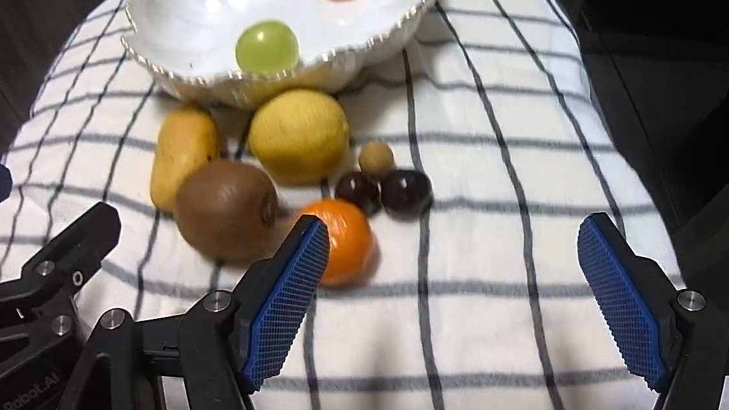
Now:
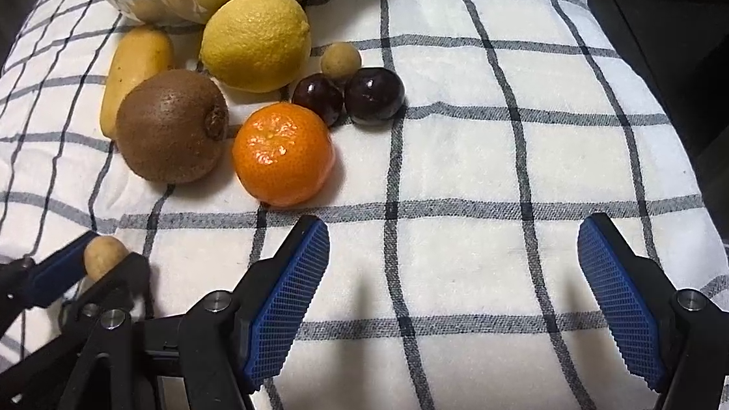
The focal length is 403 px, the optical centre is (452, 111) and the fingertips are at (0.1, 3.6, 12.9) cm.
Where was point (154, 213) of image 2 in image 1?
[213, 287]
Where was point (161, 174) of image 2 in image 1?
[220, 251]
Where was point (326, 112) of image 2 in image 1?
[365, 205]
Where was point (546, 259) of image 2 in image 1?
[547, 330]
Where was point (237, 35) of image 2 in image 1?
[288, 135]
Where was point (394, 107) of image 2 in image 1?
[423, 202]
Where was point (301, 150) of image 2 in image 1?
[348, 241]
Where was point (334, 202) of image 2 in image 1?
[374, 280]
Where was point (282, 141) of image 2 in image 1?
[334, 234]
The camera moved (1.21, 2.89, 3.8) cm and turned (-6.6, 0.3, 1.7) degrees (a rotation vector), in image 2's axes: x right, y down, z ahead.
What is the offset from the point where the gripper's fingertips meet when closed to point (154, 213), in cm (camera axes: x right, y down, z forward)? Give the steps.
Same point in image 1: (213, 287)
Lens distortion: too large to triangulate
Estimated depth ≈ 15.9 cm
Right of the camera ≈ -15.2 cm
Down from the camera ≈ 5.2 cm
From the fingertips = (right, down, depth) − fingertips = (-15.2, 5.2, 15.9) − (0.1, 3.6, 12.9) = (-15.3, 1.6, 3.0) cm
Between the fingers? no
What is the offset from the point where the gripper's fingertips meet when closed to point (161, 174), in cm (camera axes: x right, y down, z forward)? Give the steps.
Same point in image 1: (220, 251)
Lens distortion: too large to triangulate
Estimated depth ≈ 14.7 cm
Right of the camera ≈ -13.3 cm
Down from the camera ≈ 2.9 cm
From the fingertips = (right, down, depth) − fingertips = (-13.3, 2.9, 14.7) − (0.1, 3.6, 12.9) = (-13.4, -0.7, 1.8) cm
Between the fingers? no
